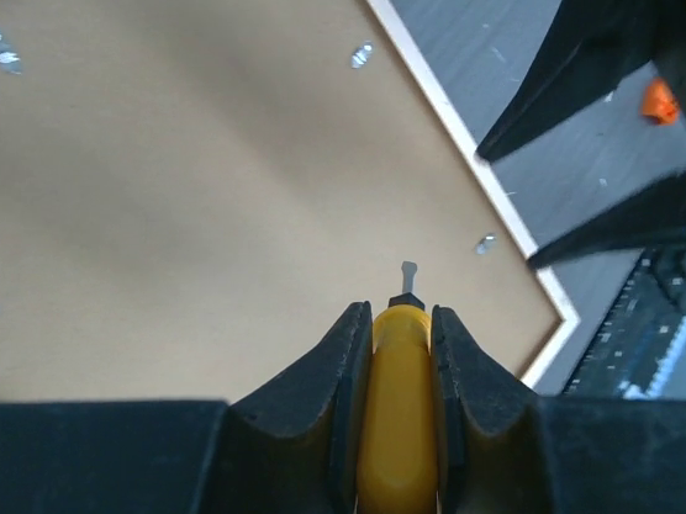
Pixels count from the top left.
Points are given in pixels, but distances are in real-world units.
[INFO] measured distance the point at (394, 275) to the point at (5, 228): 9 inches
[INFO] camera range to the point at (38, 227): 11 inches
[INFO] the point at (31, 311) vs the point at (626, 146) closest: the point at (31, 311)
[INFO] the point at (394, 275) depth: 15 inches
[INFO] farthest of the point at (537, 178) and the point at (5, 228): the point at (537, 178)
